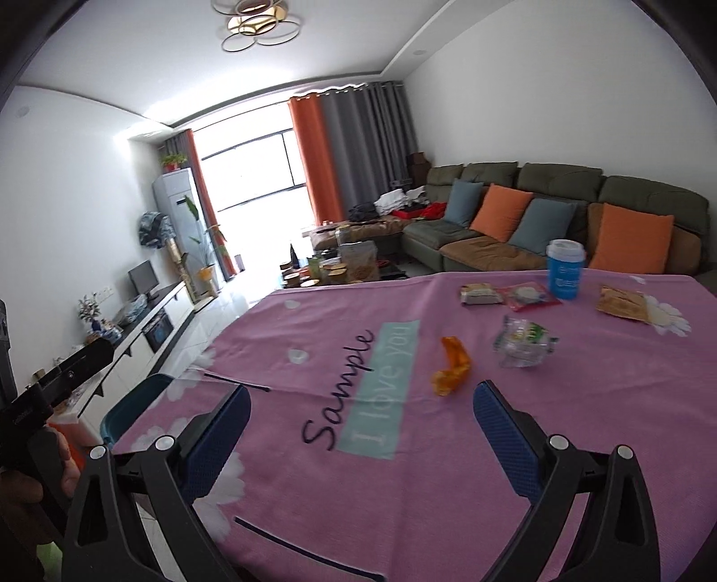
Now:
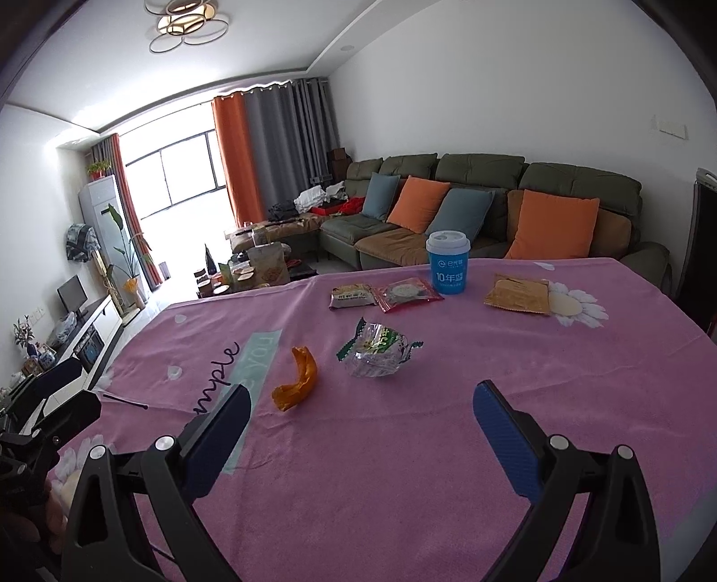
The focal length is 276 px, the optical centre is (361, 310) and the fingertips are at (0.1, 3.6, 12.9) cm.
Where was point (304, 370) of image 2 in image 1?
[457, 359]
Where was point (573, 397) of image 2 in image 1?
[671, 394]
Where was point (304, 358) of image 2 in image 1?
[454, 347]
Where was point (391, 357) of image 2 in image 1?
[536, 350]
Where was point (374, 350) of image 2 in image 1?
[526, 342]
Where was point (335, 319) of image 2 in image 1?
[470, 314]
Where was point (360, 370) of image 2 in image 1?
[504, 361]
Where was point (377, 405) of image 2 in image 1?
[528, 392]
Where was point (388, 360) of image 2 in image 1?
[531, 353]
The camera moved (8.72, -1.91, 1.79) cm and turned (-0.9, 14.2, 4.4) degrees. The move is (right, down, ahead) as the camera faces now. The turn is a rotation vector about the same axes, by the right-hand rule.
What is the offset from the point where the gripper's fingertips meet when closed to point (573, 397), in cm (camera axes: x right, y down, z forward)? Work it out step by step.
Match in image 1: (671, 394)
Lens distortion: too large to triangulate
Estimated depth ~ 18.1 cm
Right of the camera ~ 18.9 cm
Down from the camera ~ 7.7 cm
Offset = (right, down, depth) - fingertips = (18.9, 7.7, 18.1) - (0.1, 3.6, 12.9) = (18.8, 4.1, 5.2) cm
If I closed now, would that point be between the fingertips? no
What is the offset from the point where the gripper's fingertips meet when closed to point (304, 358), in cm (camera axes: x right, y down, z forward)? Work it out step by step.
Match in image 1: (454, 347)
Lens distortion: too large to triangulate
Estimated depth ~ 27.0 cm
Right of the camera ~ -5.7 cm
Down from the camera ~ 4.8 cm
Offset = (right, down, depth) - fingertips = (-5.7, 4.8, 27.0) - (0.1, 3.6, 12.9) = (-5.8, 1.2, 14.1) cm
If I closed now, would that point be between the fingertips? no
